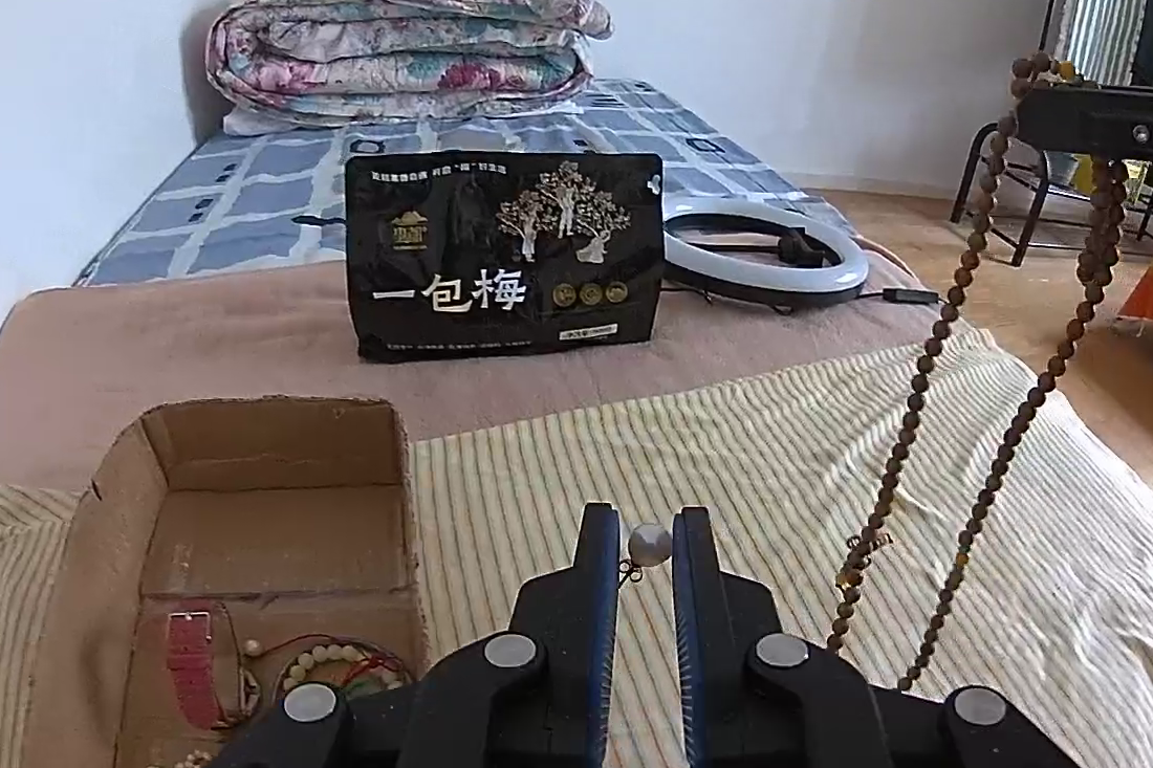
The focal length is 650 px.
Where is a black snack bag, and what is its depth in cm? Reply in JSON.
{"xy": [471, 250], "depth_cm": 44.8}
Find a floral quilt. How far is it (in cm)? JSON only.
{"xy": [407, 28], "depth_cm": 98.0}
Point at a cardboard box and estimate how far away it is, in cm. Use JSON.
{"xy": [273, 506], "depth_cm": 31.9}
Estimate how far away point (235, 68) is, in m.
0.87
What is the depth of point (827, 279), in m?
0.59
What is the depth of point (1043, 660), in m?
0.29
